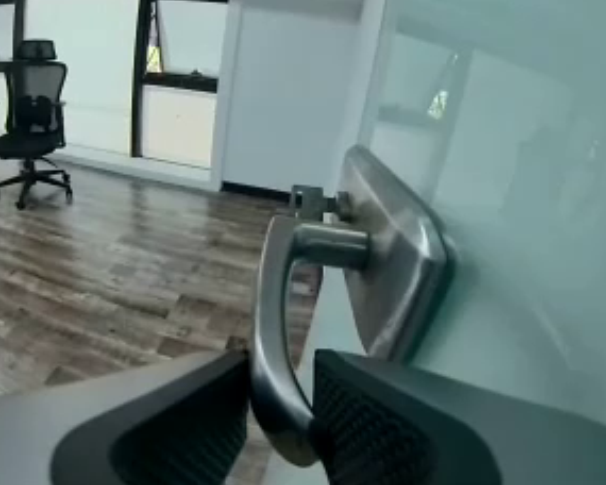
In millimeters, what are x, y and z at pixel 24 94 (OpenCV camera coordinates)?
(-2058, -1022, 1720)

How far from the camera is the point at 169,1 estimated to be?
202.7cm

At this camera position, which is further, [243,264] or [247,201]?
[247,201]

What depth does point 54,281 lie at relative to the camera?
1351mm

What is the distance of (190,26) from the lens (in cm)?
214.2

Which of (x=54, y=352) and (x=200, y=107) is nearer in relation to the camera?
(x=54, y=352)

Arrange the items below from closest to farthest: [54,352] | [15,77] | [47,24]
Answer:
[54,352] < [15,77] < [47,24]

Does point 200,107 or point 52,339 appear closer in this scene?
point 52,339

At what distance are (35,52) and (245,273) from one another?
2264 millimetres

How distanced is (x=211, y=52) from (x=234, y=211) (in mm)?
1327

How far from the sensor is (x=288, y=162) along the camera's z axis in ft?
8.31

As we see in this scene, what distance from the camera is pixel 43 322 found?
1.15 m

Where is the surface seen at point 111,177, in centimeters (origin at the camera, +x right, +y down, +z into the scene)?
(-166.0, -52.5, 247.3)

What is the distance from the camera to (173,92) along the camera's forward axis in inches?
95.66

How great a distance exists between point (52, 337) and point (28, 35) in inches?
122.58

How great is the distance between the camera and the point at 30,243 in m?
1.51

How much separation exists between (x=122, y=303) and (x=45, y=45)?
2.03 m

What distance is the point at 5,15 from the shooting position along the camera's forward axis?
2010 millimetres

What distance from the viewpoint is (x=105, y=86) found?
2.40 metres

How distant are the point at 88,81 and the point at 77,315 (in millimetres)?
2352

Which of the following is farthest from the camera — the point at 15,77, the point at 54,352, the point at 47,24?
the point at 47,24

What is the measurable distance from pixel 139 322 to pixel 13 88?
2.04 metres

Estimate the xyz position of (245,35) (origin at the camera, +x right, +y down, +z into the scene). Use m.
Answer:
(-0.415, -1.521, 2.039)
